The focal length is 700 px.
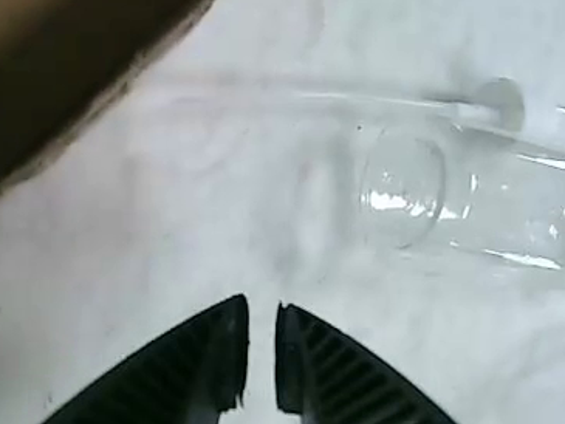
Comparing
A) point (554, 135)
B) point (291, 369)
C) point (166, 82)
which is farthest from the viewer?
point (554, 135)

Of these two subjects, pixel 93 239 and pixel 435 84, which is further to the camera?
pixel 435 84

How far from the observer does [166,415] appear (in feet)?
0.33

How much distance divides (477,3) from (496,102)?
0.05 meters

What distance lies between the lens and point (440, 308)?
20.5 cm

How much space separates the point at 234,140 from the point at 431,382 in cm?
8.9

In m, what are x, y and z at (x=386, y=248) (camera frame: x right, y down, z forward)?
(0.030, 0.010, 0.198)

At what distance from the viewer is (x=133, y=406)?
0.335 ft

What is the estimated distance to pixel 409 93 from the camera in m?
0.21

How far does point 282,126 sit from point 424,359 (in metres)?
0.08

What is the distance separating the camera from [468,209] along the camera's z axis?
0.708 ft

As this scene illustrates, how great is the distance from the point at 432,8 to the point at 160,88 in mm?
101

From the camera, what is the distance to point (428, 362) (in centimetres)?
20.0

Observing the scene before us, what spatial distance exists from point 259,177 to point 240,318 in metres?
0.06

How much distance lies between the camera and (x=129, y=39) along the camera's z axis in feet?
0.55

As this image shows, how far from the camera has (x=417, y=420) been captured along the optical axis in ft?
0.33

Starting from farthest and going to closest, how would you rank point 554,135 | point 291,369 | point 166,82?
point 554,135, point 166,82, point 291,369

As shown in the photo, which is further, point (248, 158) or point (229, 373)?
point (248, 158)

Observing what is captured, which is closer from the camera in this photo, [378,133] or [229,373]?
[229,373]

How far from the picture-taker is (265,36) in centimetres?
19.1

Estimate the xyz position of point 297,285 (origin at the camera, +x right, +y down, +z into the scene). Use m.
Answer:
(0.004, 0.019, 0.183)

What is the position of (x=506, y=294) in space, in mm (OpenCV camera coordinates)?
(71, 26, 219)

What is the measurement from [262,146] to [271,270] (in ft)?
0.11
